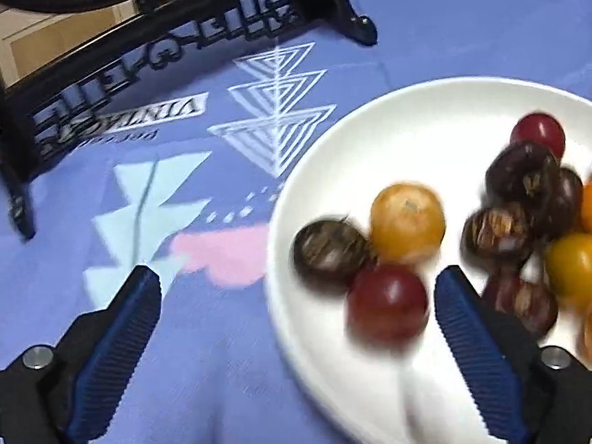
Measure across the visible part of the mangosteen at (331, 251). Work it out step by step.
Actual span ≈ 3.7 cm
Opposite edges: (302, 281), (356, 227)
Span in the image = √((356 - 302)² + (281 - 227)²) = 76 px
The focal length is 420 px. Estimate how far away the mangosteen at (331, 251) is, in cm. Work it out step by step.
Depth = focal length × actual span / span in the image = 420 × 3.7 / 76 = 20.4 cm
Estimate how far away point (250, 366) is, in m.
0.199
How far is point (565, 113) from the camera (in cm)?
25.0
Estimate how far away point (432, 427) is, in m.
0.148
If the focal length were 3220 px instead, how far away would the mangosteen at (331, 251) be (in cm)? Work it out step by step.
Depth = focal length × actual span / span in the image = 3220 × 3.7 / 76 = 156.8 cm
